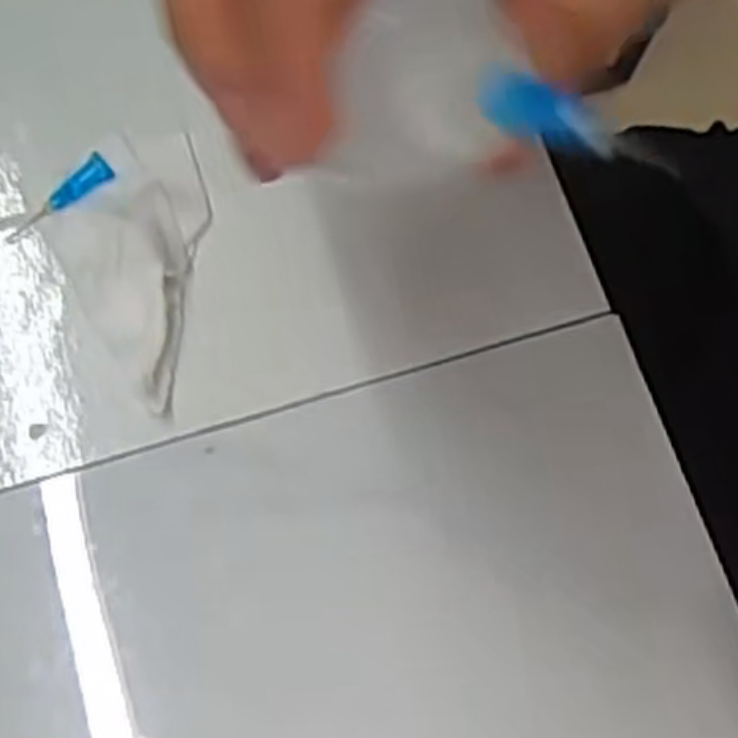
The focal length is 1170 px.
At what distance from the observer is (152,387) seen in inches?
10.33

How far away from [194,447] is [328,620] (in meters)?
0.049

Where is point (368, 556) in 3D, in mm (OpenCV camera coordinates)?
(-1, 42, 267)

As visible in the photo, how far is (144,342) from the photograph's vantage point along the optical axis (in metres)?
0.262

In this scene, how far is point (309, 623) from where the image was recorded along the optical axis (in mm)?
265

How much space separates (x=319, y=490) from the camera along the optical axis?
0.267 metres

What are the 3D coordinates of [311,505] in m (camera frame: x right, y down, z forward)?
(-0.013, 0.031, 0.266)

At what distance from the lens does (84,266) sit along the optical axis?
0.274 m

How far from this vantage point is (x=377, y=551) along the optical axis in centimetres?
26.7

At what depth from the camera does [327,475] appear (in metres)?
0.269

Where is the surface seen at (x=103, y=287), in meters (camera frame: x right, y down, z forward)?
(-0.062, -0.019, 0.267)

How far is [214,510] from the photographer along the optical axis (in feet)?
0.864

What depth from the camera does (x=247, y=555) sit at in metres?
0.263

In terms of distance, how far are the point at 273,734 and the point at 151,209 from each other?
121 millimetres

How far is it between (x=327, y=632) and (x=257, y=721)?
0.078ft
